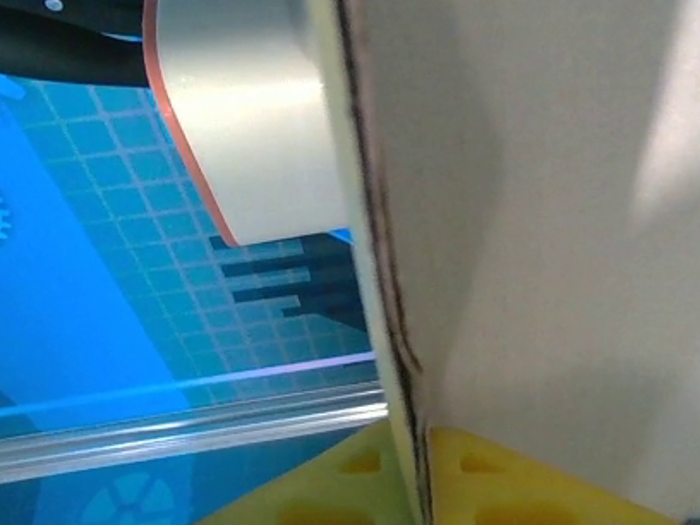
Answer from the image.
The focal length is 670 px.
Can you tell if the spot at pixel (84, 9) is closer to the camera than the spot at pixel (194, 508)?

Yes.

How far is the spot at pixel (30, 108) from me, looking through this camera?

The spot at pixel (30, 108) sits about 54.1 centimeters away.

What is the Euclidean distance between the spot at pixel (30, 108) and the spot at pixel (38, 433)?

approx 51.6 centimeters

